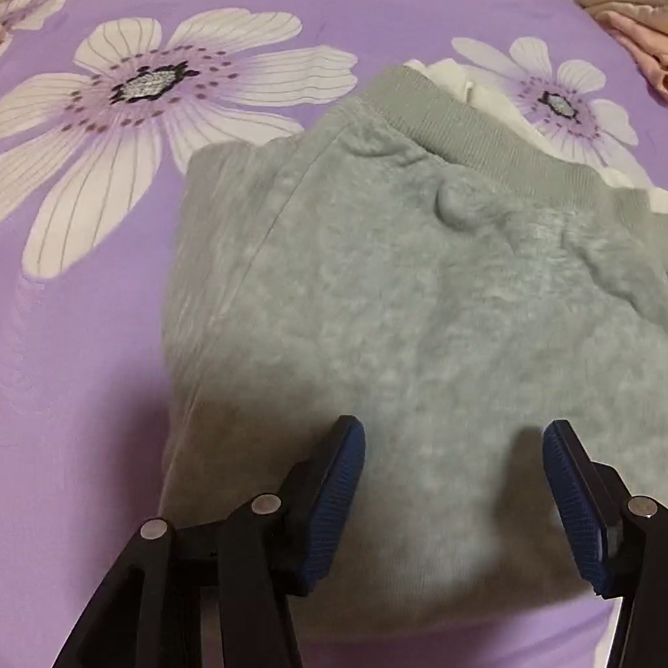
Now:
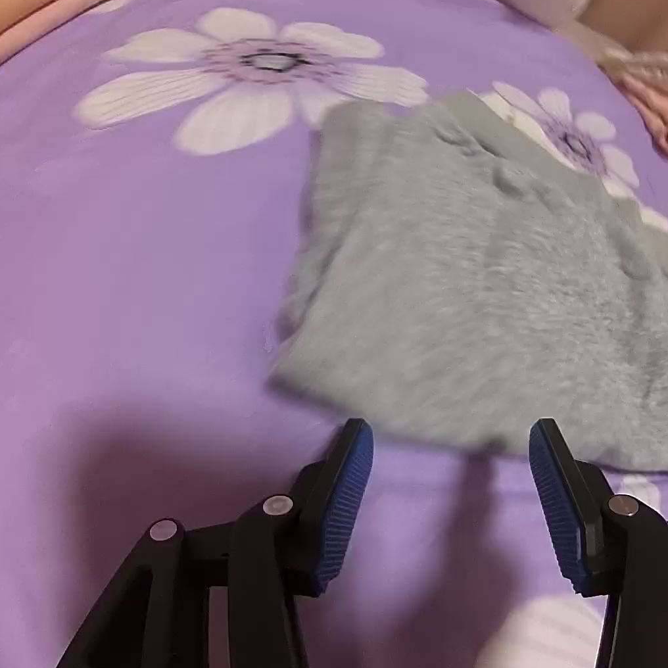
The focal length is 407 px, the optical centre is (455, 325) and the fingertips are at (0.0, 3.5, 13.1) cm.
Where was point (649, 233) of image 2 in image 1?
[660, 227]
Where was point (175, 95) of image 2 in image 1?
[28, 181]
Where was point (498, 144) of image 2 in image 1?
[445, 143]
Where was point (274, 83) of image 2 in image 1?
[142, 120]
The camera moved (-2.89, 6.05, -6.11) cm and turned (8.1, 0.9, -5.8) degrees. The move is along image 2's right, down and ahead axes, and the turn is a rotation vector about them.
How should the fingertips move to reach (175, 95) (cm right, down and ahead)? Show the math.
Match in image 1: (28, 181)
Lens distortion: too large to triangulate
Depth by eye ≈ 16.2 cm
Right of the camera ≈ -16.0 cm
Down from the camera ≈ -13.1 cm
Offset = (right, down, depth) - fingertips = (-16.0, -13.1, 16.2) - (0.0, 3.5, 13.1) = (-16.0, -16.6, 3.1) cm
Is that point where the fingertips would close? no
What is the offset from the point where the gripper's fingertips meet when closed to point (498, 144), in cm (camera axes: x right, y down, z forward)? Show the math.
Match in image 1: (445, 143)
Lens distortion: too large to triangulate
Depth by eye ≈ 24.7 cm
Right of the camera ≈ 2.8 cm
Down from the camera ≈ -11.9 cm
Offset = (right, down, depth) - fingertips = (2.8, -11.9, 24.7) - (0.0, 3.5, 13.1) = (2.8, -15.4, 11.6) cm
Is that point where the fingertips would close? no
